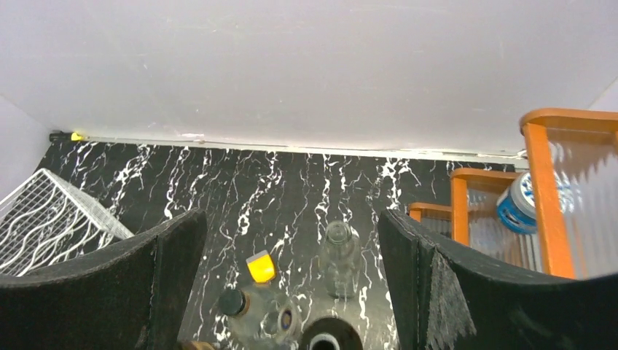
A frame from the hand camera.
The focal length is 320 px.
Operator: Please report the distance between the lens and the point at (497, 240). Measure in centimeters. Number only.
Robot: 43.1
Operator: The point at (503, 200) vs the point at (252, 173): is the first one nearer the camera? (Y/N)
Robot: Y
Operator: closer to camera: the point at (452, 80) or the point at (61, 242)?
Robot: point at (452, 80)
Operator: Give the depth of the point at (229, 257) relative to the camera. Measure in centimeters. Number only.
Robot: 61.3
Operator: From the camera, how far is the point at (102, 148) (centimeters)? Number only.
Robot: 78.4
